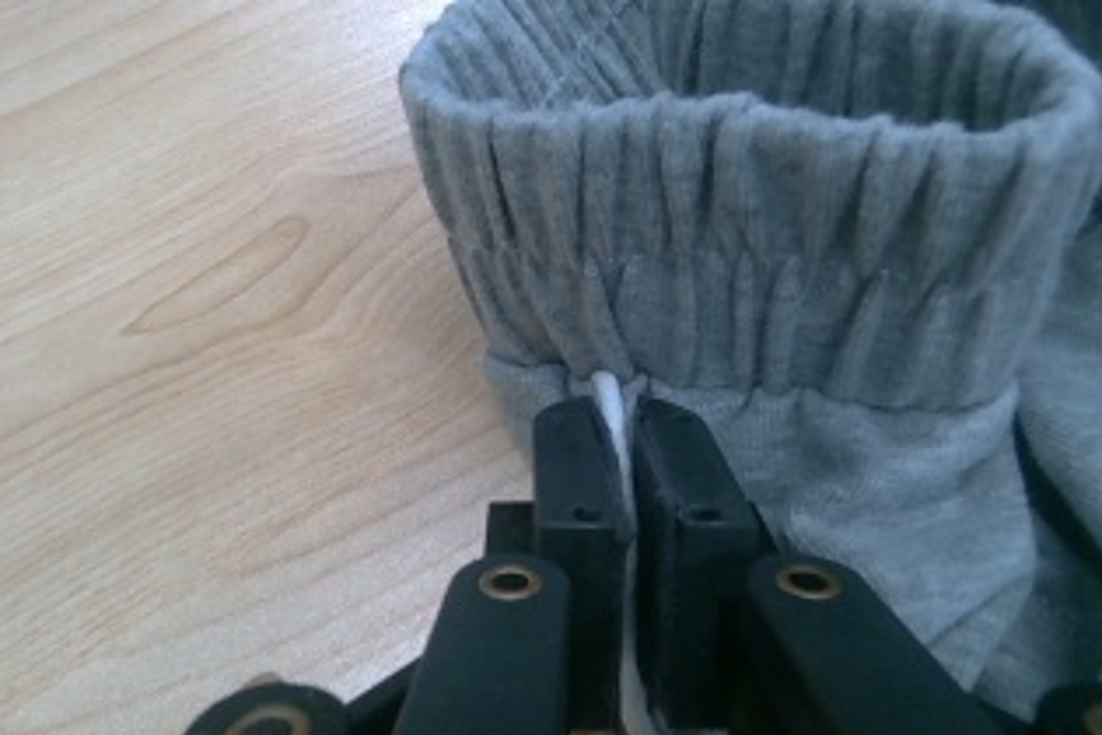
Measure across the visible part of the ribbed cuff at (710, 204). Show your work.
Real size ≈ 7.2 cm
Edge pixels: (435, 204), (1086, 204)
Size in pixels = 1086 - 435 = 651 px
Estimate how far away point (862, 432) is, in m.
0.091
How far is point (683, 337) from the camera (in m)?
0.095
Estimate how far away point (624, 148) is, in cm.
8.8
